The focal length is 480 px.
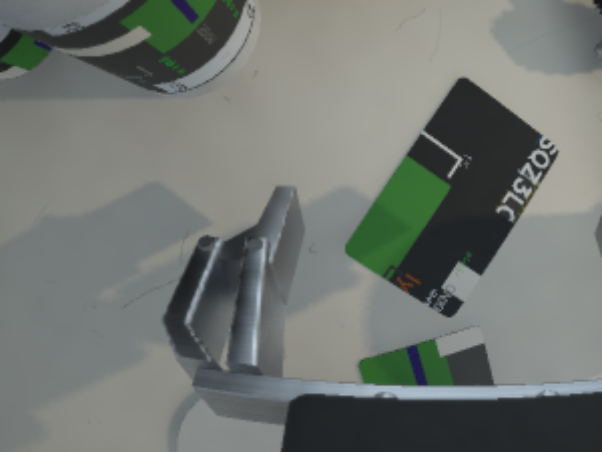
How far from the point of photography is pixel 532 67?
0.17 meters

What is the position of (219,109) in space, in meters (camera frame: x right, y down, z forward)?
(-0.033, -0.045, 0.185)

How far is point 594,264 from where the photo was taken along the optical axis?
18.1 cm

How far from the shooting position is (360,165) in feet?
0.60

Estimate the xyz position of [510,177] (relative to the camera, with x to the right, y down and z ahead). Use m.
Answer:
(0.085, -0.019, 0.179)

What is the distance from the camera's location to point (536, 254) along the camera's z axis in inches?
7.19

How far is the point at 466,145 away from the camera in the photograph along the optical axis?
179mm

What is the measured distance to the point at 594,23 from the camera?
168mm

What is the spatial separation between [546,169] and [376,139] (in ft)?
0.24

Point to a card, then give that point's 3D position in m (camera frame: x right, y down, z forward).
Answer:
[452,199], at (0.060, -0.010, 0.182)

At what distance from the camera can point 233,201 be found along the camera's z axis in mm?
189

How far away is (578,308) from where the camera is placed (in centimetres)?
18.4
